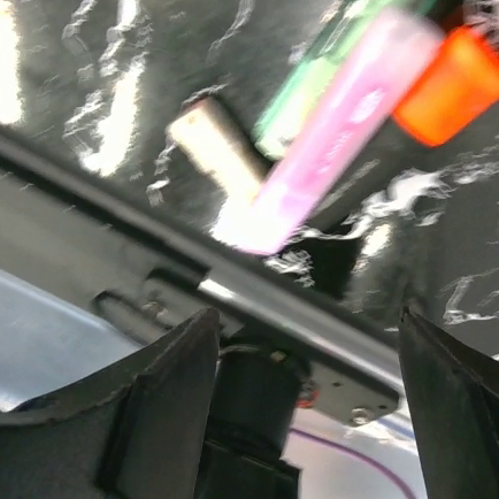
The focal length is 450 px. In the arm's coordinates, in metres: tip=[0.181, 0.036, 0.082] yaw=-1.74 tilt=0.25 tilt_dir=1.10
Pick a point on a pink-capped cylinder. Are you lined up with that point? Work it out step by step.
Pink-capped cylinder: pixel (393, 52)
Going straight down, the gripper lands at: (347, 180)
Offset right in the picture: about 0.016 m
Offset up in the picture: about 0.067 m
Picture right, in the arm's axes = (cos(yaw), sin(yaw)) = (cos(-1.74), sin(-1.74)) = (-0.168, -0.986)
Picture up, in the arm's axes = (-sin(yaw), cos(yaw)) = (0.986, -0.168)
Move = offset right * picture right + offset up * picture up = 0.016 * (-0.168, -0.986) + 0.067 * (0.986, -0.168) = (0.063, -0.027) m
Target = tip + move = (0.181, 0.036) + (0.063, -0.027) = (0.244, 0.009) m
Length of the move = sqrt(0.063^2 + (-0.027)^2) = 0.069 m
Lined up (within 0.02 m)? 0.069 >= 0.02, so no
